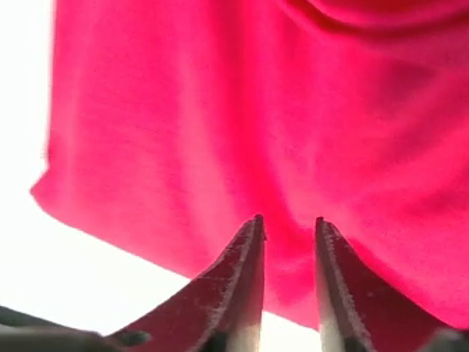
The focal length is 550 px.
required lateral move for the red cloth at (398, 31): Right.
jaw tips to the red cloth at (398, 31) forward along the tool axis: 2.5 centimetres.
